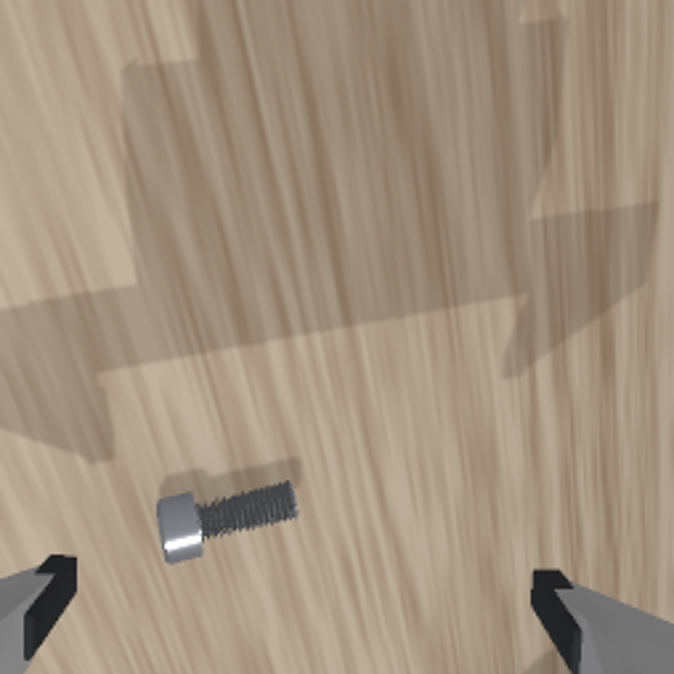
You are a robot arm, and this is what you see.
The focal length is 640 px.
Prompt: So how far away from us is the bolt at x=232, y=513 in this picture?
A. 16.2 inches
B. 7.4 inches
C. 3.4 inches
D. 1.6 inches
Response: B. 7.4 inches

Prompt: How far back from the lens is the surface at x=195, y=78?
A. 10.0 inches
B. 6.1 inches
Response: B. 6.1 inches

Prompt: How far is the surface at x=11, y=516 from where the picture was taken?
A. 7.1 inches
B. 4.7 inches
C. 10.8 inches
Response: A. 7.1 inches

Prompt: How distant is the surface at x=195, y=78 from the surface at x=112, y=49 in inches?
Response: 0.8 inches

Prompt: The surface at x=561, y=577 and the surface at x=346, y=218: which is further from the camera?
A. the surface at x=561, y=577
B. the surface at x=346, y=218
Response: B. the surface at x=346, y=218

